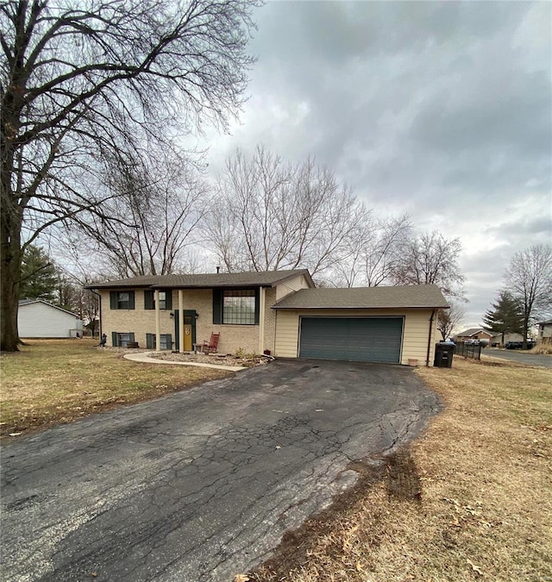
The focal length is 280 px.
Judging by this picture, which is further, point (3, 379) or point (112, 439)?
point (3, 379)

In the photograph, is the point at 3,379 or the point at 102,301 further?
the point at 102,301

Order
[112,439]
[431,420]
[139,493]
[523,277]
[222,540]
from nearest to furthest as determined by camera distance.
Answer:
1. [222,540]
2. [139,493]
3. [112,439]
4. [431,420]
5. [523,277]

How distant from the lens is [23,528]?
2141mm

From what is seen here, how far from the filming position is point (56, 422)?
4.45 m

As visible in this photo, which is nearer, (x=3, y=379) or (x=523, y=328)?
(x=3, y=379)

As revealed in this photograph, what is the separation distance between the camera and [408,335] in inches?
456

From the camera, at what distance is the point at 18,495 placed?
257 centimetres

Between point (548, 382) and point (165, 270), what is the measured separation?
27761 millimetres

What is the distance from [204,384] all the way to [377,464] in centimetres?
512

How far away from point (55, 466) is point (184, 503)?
1753 mm

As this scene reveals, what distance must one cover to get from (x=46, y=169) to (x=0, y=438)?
6328mm

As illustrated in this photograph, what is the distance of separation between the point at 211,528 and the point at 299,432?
7.27ft

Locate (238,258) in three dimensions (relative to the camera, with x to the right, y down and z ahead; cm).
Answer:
(-336, -293, 2525)

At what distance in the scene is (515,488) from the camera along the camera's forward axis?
2.76 metres

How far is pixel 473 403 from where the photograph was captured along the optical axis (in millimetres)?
6016

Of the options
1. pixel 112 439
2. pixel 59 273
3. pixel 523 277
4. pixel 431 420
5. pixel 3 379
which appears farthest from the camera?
pixel 523 277

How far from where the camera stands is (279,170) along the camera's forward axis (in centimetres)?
2228

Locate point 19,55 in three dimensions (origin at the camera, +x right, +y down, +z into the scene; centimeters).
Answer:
(-713, -654, 784)

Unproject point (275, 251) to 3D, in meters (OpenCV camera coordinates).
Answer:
(-0.04, -3.41, 24.28)

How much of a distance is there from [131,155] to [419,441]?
32.6 feet

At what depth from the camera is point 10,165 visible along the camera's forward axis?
20.7ft

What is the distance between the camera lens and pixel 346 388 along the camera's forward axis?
23.5ft
